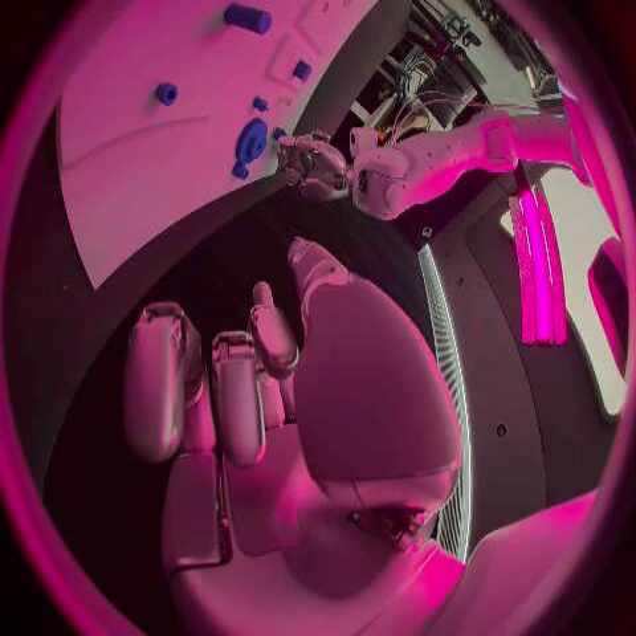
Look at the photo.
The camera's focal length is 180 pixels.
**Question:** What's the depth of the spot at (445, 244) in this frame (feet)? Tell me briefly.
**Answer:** It's roughly 8 ft from the lens.

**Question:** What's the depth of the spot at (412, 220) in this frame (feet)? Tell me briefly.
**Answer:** It's roughly 8 ft from the lens.

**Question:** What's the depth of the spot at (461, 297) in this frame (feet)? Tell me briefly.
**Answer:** It's roughly 5 ft from the lens.

